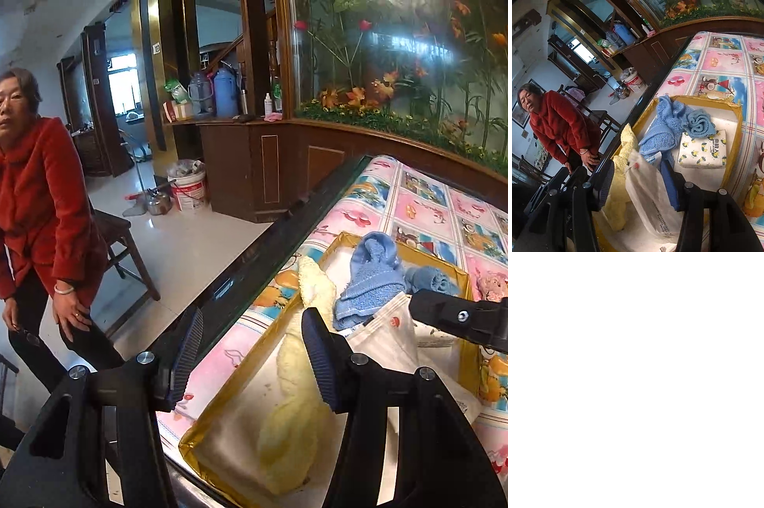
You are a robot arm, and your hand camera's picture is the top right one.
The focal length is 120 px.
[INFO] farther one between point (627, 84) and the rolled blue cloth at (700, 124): Point (627, 84)
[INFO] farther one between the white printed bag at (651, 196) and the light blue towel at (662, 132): The light blue towel
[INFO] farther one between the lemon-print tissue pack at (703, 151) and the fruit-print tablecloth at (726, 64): The fruit-print tablecloth
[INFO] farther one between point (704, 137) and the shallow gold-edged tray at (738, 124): Point (704, 137)
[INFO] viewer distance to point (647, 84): 181 cm
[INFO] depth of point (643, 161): 13 cm
